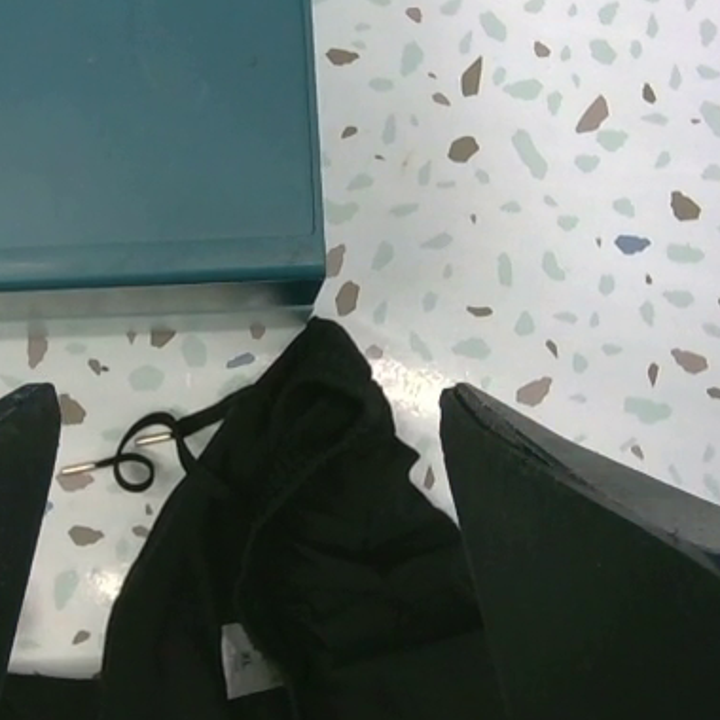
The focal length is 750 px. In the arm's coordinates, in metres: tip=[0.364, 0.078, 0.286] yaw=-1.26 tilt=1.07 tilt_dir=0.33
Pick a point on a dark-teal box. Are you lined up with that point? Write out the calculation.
Dark-teal box: pixel (16, 67)
Where the gripper would land, going straight down: (262, 432)
Offset right in the picture: about -0.091 m
Offset up in the picture: about 0.132 m
Picture right, in the arm's axes = (cos(yaw), sin(yaw)) = (cos(-1.26), sin(-1.26)) = (0.306, -0.952)
Picture up, in the arm's axes = (-sin(yaw), cos(yaw)) = (0.952, 0.306)
Move = offset right * picture right + offset up * picture up = -0.091 * (0.306, -0.952) + 0.132 * (0.952, 0.306) = (0.098, 0.127) m
Target = tip + move = (0.364, 0.078) + (0.098, 0.127) = (0.462, 0.205) m
Distance to move = sqrt(0.098^2 + 0.127^2) = 0.160 m
Lined up (within 0.02 m)? 0.160 >= 0.02, so no
